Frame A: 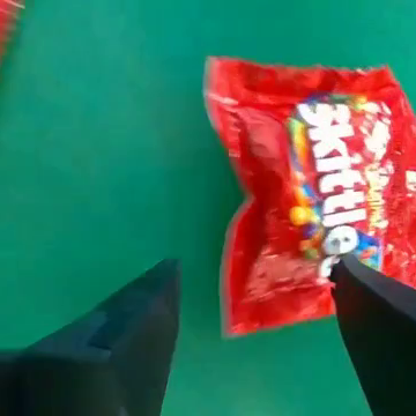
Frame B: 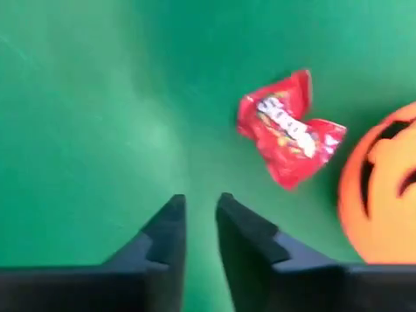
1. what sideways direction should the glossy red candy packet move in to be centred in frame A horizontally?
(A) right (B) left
(B)
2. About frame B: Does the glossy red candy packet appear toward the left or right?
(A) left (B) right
(B)
